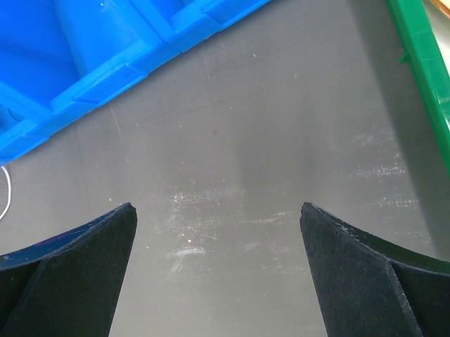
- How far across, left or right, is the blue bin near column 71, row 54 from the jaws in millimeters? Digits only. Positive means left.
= 179
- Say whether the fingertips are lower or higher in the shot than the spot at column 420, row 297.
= higher
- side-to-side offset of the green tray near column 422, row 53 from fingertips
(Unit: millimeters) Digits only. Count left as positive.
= -120
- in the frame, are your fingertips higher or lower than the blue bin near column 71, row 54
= lower
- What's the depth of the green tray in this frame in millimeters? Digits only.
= 159
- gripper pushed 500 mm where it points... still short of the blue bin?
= nope
